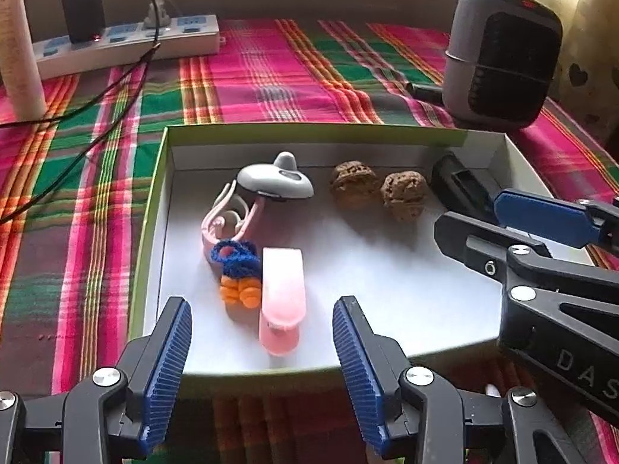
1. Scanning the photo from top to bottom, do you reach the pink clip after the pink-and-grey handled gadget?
yes
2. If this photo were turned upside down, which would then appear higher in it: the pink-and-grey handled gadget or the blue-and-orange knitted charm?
the blue-and-orange knitted charm
